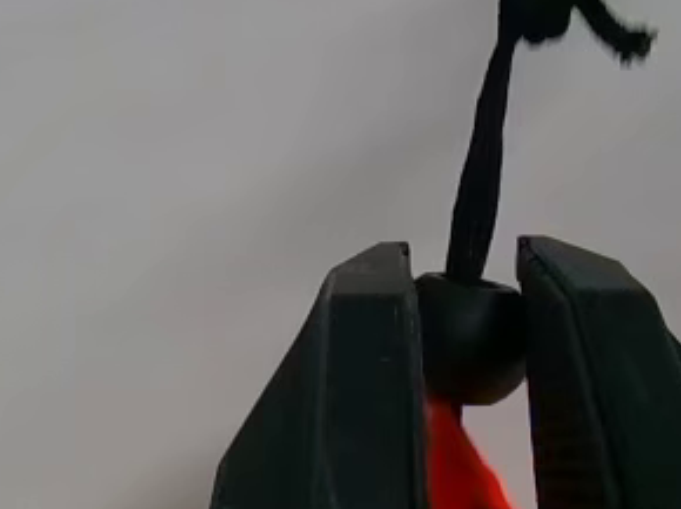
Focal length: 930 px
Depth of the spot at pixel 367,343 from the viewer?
76 mm
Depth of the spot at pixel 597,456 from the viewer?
66 mm
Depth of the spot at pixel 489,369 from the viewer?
96 mm
